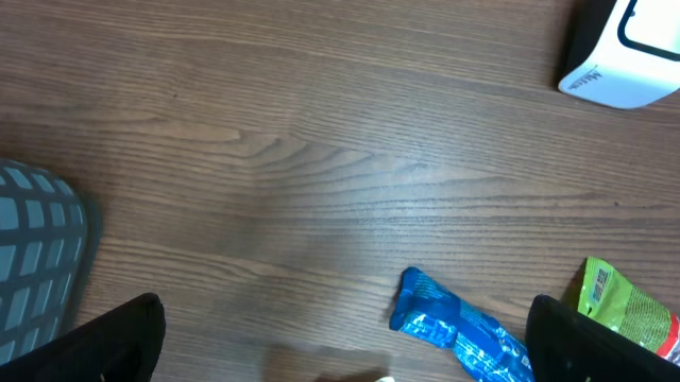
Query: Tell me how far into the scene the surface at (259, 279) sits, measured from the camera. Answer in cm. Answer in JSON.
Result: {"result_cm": 33.3}
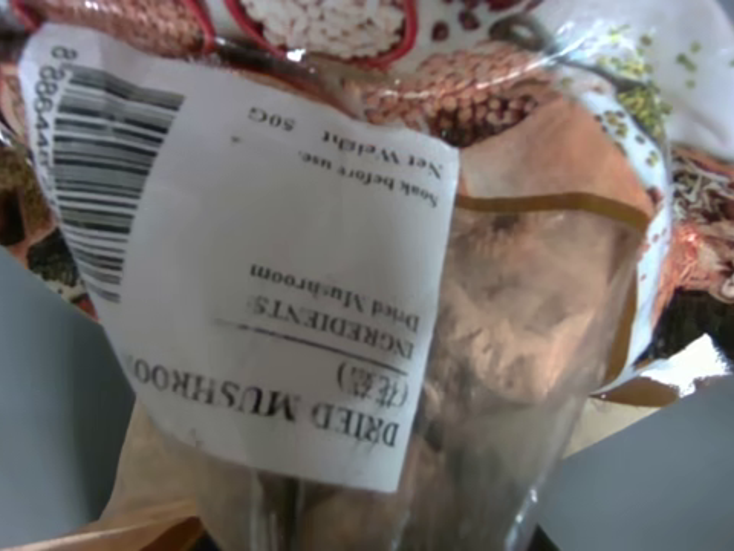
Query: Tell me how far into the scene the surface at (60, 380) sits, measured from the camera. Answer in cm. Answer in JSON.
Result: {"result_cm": 14.9}
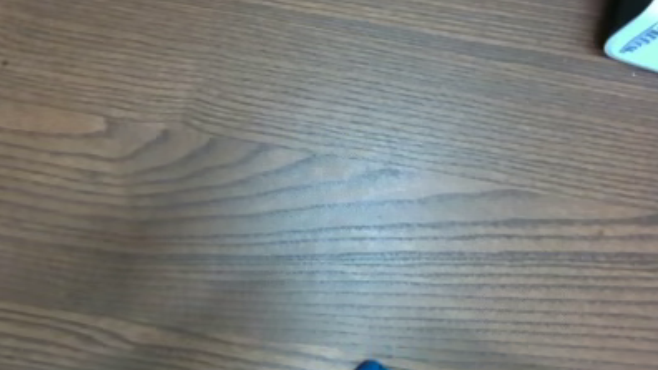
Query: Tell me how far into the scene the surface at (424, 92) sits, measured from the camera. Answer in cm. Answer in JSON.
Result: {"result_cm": 36.3}
